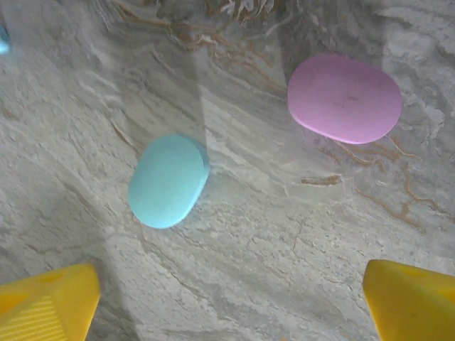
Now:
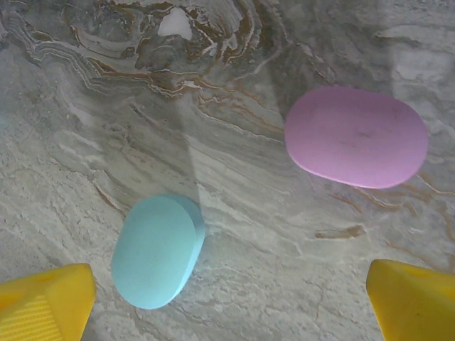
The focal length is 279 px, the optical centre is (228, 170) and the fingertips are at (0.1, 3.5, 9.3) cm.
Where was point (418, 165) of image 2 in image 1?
[391, 128]
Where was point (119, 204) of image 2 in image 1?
[133, 142]
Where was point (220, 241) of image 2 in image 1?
[221, 180]
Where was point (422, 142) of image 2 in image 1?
[397, 109]
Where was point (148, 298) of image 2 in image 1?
[159, 219]
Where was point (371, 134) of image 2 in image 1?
[359, 99]
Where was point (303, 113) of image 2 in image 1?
[304, 75]
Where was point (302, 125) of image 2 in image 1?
[303, 85]
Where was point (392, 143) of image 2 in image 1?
[374, 108]
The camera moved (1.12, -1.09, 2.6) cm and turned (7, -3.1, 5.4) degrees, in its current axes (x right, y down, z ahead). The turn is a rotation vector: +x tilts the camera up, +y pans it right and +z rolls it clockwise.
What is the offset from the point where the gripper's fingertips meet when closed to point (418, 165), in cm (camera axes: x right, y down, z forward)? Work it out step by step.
Match in image 1: (391, 128)
Lens distortion: small
With the camera's turn undone = (391, 128) rotated by (-7, 3.1, -5.4) degrees = (406, 145)
Parallax in y = 145 - 165 = -20 px
Pixels from centre = 145 - 170 = -25 px
Depth = (focal length * move down - pixels from centre * move ahead) / parallax = (279 * (-1.09) - (-25) * 2.6) / (-20) = (-304.11 - (-65)) / (-20) = -239.11 / (-20) = 12.0 cm
Right of the camera = (x - centre x) * depth / focal length = (418 - 228) * 12.0 / 279 = 8.2 cm
Down from the camera = (y - centre y) * depth / focal length = (165 - 170) * 12.0 / 279 = -0.2 cm
Offset = (right, down, depth) - fingertips = (8.2, -0.2, 12.0) - (0.1, 3.5, 9.3) = (8.1, -3.7, 2.7) cm
Between the fingers? no
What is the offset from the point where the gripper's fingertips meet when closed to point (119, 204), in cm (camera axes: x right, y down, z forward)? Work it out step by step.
Match in image 1: (133, 142)
Lens distortion: small
With the camera's turn undone = (133, 142) rotated by (-7, 3.1, -5.4) degrees = (149, 184)
Parallax in x = 149 - 119 = 30 px
Pixels from centre = 149 - 228 = -79 px
Depth = (focal length * move right - pixels from centre * move ahead) / parallax = (279 * 1.12 - (-79) * 2.6) / 30 = (312.48 - (-205.4)) / 30 = 517.88 / 30 = 17.3 cm
Right of the camera = (x - centre x) * depth / focal length = (119 - 228) * 17.3 / 279 = -6.8 cm
Down from the camera = (y - centre y) * depth / focal length = (204 - 170) * 17.3 / 279 = 2.1 cm
Offset = (right, down, depth) - fingertips = (-6.8, 2.1, 17.3) - (0.1, 3.5, 9.3) = (-6.9, -1.4, 8.0) cm
Between the fingers? no
